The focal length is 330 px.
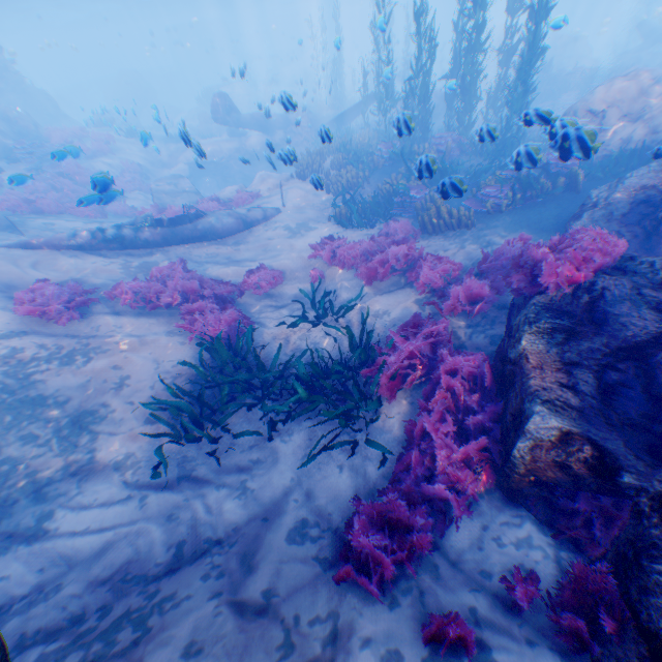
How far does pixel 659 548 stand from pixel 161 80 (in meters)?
69.8

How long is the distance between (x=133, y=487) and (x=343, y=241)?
7685 mm

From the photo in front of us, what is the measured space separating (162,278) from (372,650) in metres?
8.34

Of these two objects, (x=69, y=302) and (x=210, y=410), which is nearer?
(x=210, y=410)

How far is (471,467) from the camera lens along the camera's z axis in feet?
14.4

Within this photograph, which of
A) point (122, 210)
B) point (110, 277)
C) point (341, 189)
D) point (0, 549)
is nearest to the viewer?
point (0, 549)

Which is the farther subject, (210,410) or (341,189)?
(341,189)

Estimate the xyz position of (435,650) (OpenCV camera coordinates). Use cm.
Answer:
(83, 251, 260)

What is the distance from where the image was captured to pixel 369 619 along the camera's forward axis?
9.55 ft

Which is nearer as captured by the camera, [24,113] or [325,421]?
[325,421]

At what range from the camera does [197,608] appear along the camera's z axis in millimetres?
3193

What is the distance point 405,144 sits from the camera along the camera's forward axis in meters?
13.0

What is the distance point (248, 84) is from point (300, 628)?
50.7 metres

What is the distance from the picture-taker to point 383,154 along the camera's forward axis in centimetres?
1402

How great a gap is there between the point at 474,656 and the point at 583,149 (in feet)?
23.4

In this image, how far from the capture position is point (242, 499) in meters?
4.69

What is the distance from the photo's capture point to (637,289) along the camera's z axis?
13.7ft

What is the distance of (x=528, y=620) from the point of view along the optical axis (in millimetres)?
2943

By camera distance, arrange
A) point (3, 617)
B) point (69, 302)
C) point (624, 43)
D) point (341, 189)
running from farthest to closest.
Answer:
point (624, 43), point (341, 189), point (69, 302), point (3, 617)

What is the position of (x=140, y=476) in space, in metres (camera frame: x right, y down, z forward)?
(-2.85, 2.17, 4.95)

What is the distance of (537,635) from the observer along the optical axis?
2795mm

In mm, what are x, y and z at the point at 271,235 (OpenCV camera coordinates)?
(-2111, -3396, 11750)

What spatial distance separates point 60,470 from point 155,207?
37.5 ft
